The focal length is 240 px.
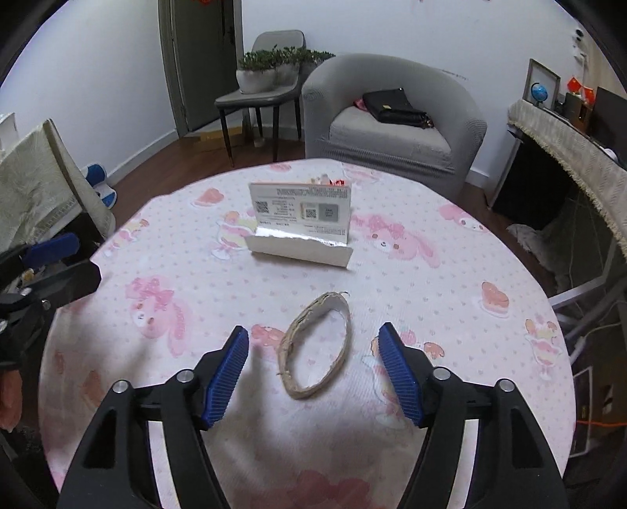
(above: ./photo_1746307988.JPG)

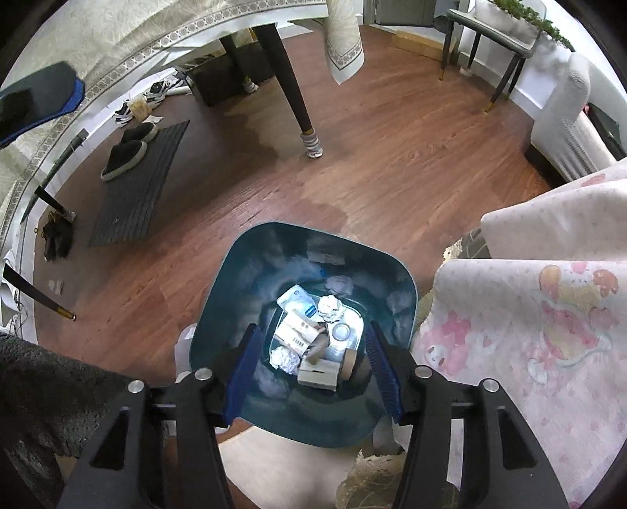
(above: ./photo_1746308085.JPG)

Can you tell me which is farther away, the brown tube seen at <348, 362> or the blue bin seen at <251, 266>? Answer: The brown tube
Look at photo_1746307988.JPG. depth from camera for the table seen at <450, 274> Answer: 169 mm
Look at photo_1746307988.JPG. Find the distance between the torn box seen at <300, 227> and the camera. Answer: 186 mm
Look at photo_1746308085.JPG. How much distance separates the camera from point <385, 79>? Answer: 813 mm
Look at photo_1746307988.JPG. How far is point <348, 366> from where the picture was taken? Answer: 128 mm
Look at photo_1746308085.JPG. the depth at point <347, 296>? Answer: 496 mm
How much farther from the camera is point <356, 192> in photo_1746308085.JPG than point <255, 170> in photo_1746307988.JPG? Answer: 357 mm
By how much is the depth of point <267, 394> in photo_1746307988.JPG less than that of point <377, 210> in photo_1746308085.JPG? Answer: 480 mm
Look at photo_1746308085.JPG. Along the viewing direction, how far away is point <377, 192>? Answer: 614 mm
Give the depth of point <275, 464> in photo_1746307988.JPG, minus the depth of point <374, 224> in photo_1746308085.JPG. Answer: -495 mm
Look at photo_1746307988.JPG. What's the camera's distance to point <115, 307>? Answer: 146 mm
